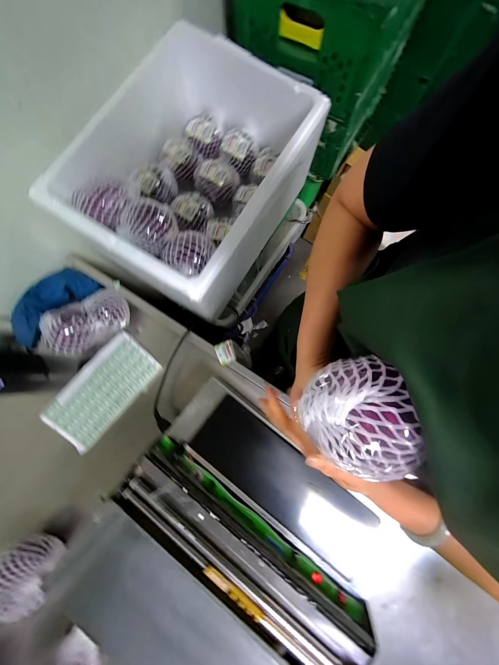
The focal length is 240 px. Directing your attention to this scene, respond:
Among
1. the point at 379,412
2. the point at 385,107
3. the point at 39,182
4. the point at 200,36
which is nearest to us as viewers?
the point at 379,412

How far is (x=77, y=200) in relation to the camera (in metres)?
0.488

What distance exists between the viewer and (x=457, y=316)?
0.495ft

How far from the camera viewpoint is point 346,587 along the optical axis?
444 millimetres

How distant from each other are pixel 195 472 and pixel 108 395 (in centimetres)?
29.0

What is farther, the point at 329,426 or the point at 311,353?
the point at 311,353

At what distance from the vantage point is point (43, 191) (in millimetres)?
466

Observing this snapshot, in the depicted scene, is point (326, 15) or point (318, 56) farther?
point (318, 56)

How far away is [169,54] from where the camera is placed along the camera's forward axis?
0.580 metres

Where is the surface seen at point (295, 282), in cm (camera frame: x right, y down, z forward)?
(28.5, -31.1, 149.7)

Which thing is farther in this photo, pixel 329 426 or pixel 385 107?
pixel 385 107

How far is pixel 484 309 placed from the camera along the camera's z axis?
14.1 cm

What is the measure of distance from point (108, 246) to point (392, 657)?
100.5 cm

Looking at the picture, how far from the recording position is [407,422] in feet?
0.618

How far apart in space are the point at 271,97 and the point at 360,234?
1.802 ft

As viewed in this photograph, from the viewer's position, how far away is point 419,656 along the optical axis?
1.629 feet

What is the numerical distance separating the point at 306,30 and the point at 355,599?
1239mm

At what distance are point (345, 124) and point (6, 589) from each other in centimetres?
137.6

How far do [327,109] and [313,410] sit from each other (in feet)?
2.209

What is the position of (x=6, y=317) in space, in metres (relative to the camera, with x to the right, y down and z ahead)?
(-0.591, -0.036, 0.584)

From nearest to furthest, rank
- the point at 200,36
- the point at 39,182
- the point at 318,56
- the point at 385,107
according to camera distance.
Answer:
the point at 39,182, the point at 200,36, the point at 318,56, the point at 385,107

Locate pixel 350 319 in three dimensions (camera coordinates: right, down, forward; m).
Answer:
(0.090, -0.012, 0.213)

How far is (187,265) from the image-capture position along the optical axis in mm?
497
